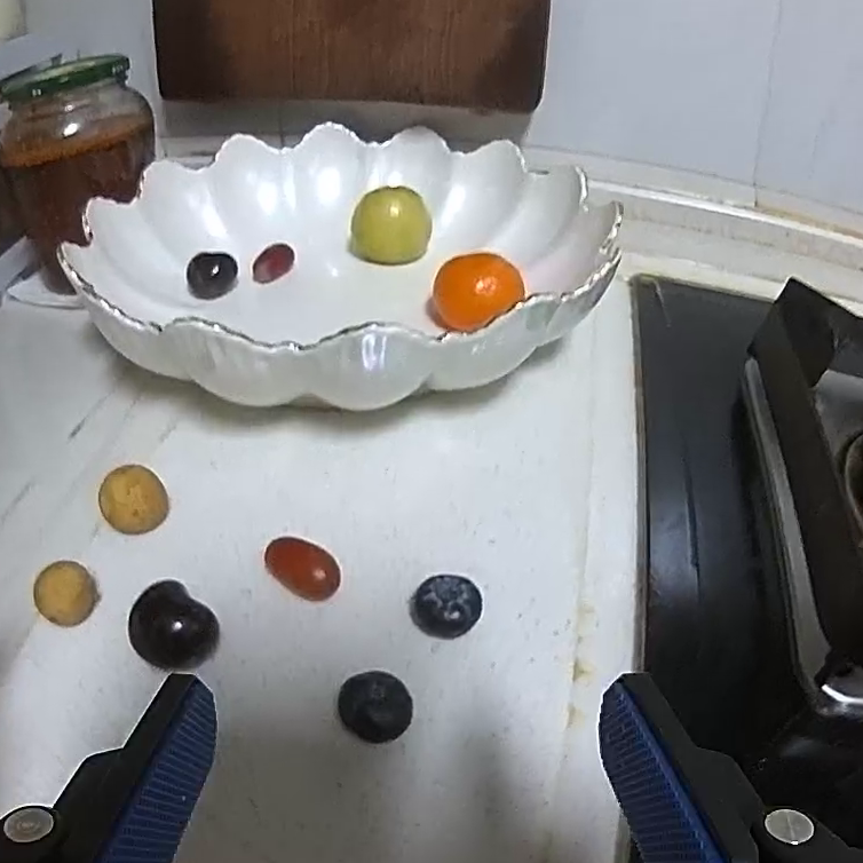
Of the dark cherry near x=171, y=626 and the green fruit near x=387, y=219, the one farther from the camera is the green fruit.
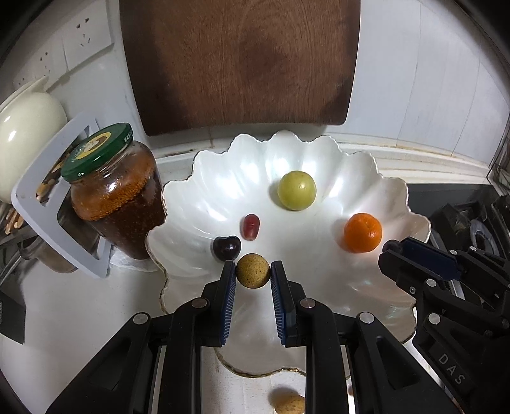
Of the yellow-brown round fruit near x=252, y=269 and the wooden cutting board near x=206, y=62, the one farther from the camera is the wooden cutting board.
